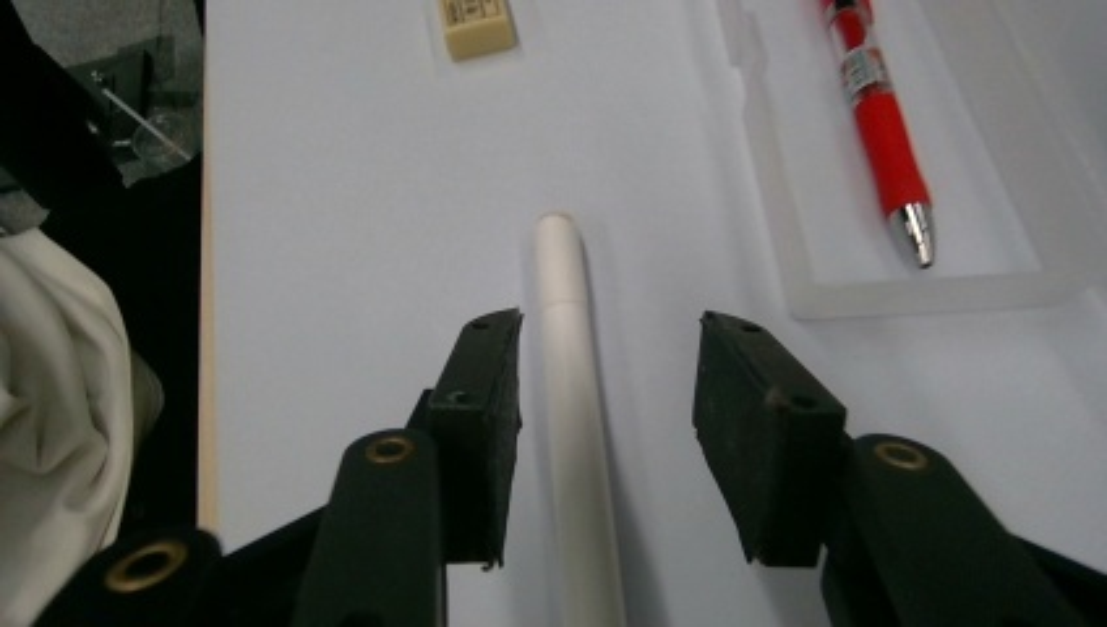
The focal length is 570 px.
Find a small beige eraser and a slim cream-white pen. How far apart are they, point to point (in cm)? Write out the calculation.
Small beige eraser: at (479, 30), depth ~ 19.2 cm
Slim cream-white pen: at (588, 573), depth ~ 12.2 cm
Difference across the image ~ 15.5 cm
Depth difference = 19.2 - 12.2 = 7.0 cm
Straight-line distance = sqrt(difference across the image**2 + depth difference**2) = sqrt(15.5**2 + 7.0**2) = 17.0 cm
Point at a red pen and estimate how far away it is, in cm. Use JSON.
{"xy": [865, 82], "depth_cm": 16.8}
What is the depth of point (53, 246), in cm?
29.0
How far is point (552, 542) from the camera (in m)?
0.132
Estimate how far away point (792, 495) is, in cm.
7.1
